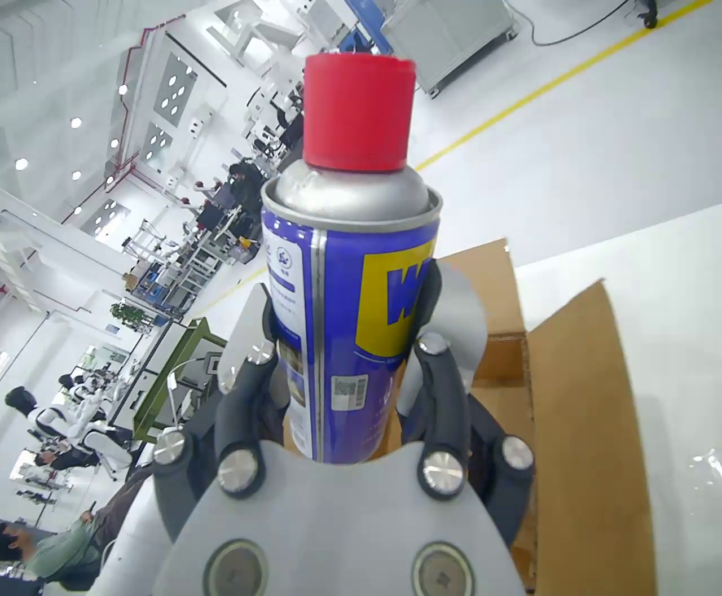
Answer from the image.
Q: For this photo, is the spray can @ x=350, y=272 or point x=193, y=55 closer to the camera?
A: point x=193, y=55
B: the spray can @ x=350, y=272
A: B: the spray can @ x=350, y=272
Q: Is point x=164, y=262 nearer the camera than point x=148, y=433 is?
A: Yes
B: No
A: B: No
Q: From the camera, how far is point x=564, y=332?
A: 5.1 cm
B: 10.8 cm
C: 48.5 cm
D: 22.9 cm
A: D: 22.9 cm
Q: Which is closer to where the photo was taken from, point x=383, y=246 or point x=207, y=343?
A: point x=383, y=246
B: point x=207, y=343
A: A: point x=383, y=246
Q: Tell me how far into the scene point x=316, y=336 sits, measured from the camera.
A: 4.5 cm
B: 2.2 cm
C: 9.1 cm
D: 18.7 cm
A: C: 9.1 cm
